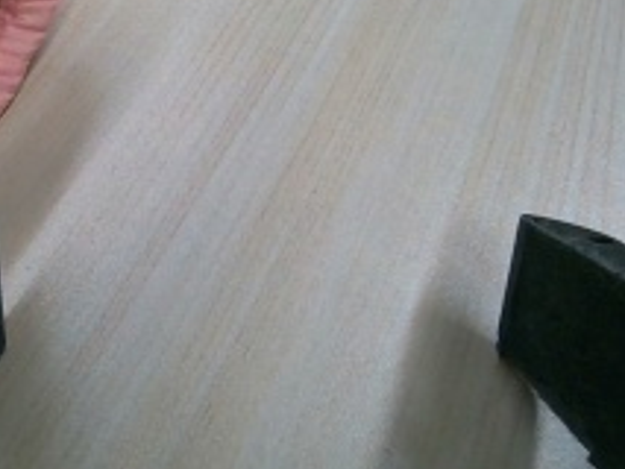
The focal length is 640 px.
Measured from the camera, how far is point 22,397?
0.319 ft

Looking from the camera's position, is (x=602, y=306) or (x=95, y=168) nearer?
(x=602, y=306)

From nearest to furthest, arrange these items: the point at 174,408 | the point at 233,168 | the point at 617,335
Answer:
the point at 617,335 < the point at 174,408 < the point at 233,168

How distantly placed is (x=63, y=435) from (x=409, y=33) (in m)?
0.108

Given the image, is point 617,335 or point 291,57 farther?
point 291,57

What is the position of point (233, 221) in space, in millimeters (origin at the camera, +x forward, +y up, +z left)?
(117, 2, 15)

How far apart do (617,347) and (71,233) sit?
0.277ft

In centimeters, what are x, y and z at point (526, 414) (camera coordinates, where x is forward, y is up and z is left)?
(11.2, -2.9, -3.4)

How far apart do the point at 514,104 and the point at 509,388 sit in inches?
2.34

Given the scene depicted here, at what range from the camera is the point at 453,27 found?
0.146 meters

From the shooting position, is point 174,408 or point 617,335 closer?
point 617,335

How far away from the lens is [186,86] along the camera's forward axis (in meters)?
0.128

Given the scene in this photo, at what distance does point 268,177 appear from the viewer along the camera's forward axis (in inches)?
4.82

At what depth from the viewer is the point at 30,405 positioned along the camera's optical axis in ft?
0.318

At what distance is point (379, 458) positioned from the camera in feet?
0.342

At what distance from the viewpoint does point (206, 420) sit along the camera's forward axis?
10.2cm

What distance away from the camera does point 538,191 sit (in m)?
0.131

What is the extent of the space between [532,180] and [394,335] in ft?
0.144

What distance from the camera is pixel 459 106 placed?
137 millimetres

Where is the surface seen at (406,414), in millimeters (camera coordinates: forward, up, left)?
(108, -29, -14)

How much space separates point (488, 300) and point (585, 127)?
0.046m

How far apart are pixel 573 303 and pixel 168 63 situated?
88 millimetres

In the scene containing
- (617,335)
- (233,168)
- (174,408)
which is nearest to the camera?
(617,335)
